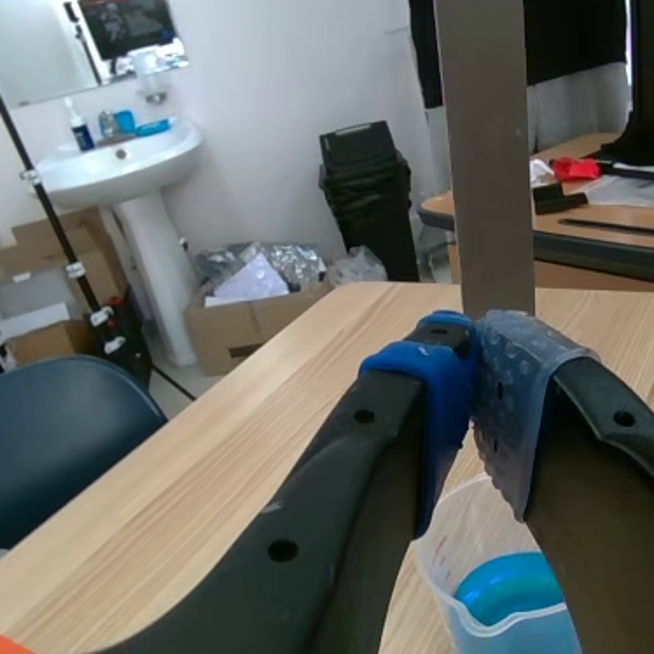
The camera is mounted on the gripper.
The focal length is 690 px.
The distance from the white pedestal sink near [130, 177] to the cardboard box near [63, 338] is 556 mm.
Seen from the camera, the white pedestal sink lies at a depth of 2182 mm.
